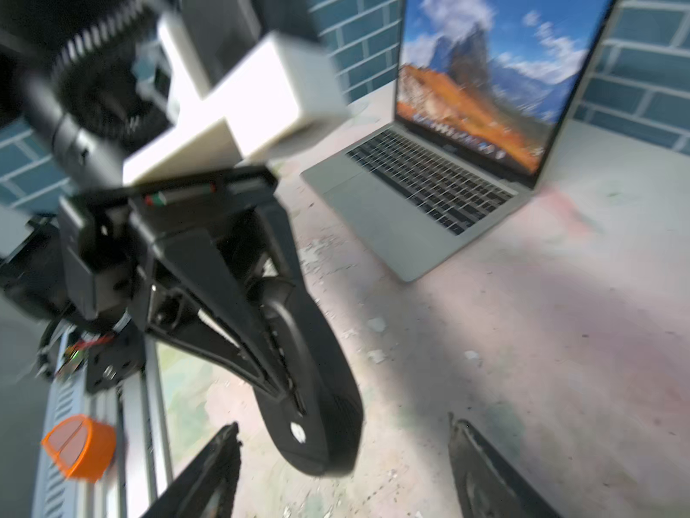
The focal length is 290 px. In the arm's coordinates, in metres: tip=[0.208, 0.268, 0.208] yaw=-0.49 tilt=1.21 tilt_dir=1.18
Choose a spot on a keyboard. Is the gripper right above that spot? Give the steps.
Keyboard: at (450, 193)
Where the gripper would land: (358, 459)
Gap right in the picture ≈ 0.121 m
Gap up in the picture ≈ 0.330 m
Picture right, in the arm's axes = (cos(yaw), sin(yaw)) = (cos(-0.49), sin(-0.49)) = (0.882, -0.471)
Picture up, in the arm's axes = (-sin(yaw), cos(yaw)) = (0.471, 0.882)
Move = gap right * picture right + gap up * picture up = 0.121 * (0.882, -0.471) + 0.330 * (0.471, 0.882) = (0.262, 0.234) m
New position = tip + move = (0.208, 0.268) + (0.262, 0.234) = (0.470, 0.502) m
Distance to move = sqrt(0.262^2 + 0.234^2) = 0.351 m
Lined up (within 0.02 m)? 0.351 >= 0.02, so no
